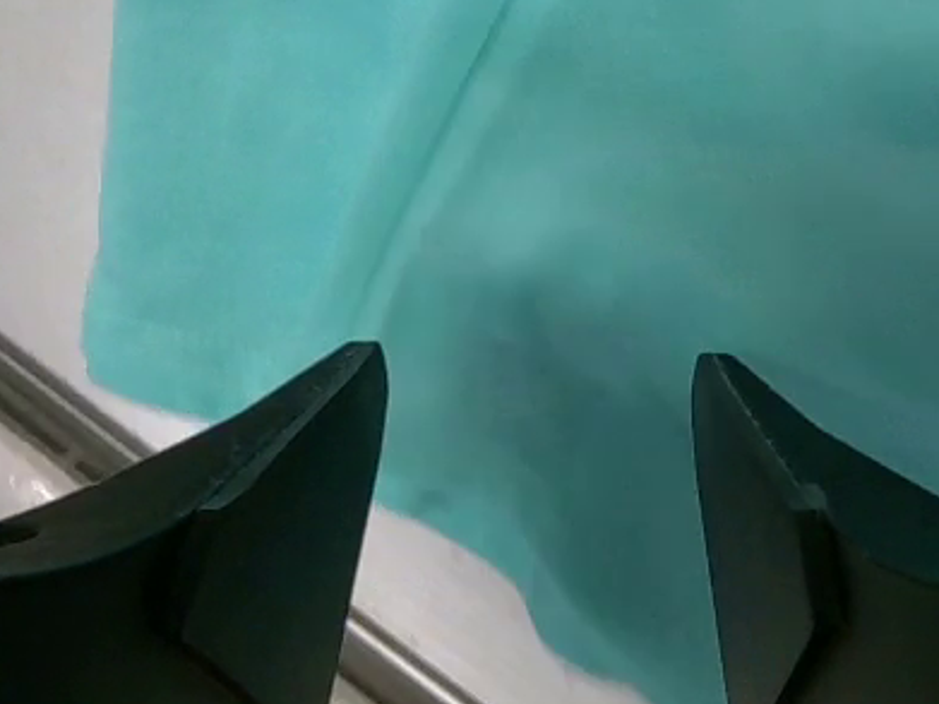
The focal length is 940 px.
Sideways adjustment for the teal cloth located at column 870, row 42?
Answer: right: 2.0 in
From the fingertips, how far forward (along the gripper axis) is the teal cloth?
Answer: 1.5 in
